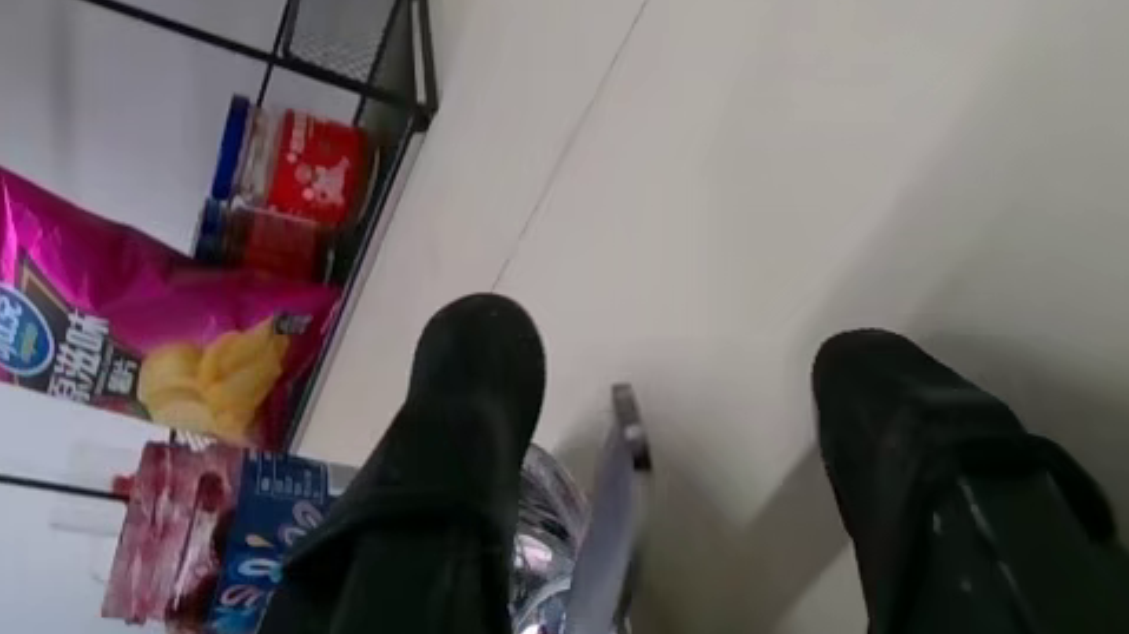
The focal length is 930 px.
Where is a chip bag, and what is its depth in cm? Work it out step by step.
Pixel: (88, 314)
Opposite edges: (100, 405), (158, 243)
Size in the image = √((158 − 100)² + (405 − 243)²) = 172 px
True size ≈ 9.6 cm
Depth = focal length × true size / size in the image = 930 × 9.6 / 172 = 51.9 cm
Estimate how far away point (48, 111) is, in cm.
64.5
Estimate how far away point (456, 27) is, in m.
0.441
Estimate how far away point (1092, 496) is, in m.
0.068
